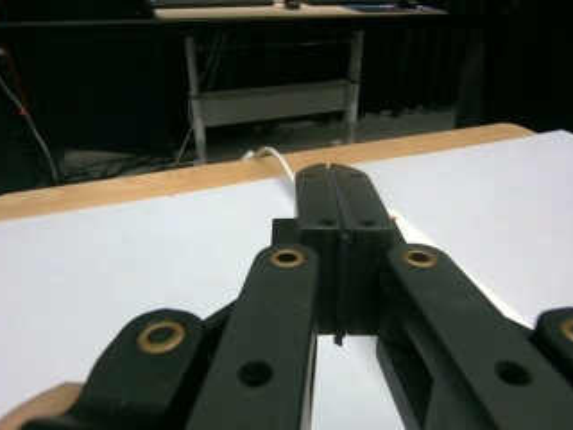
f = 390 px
Is the spot at x=509, y=181 out past 0.2 m from the camera? -> yep
closest to cam between the spot at x=511, y=33 and the spot at x=230, y=67? -> the spot at x=511, y=33
Check whether the spot at x=61, y=300 lies at a greater depth than the spot at x=67, y=223. -> nope
Which is the more distant of the spot at x=554, y=115 and the spot at x=421, y=85? -> the spot at x=421, y=85
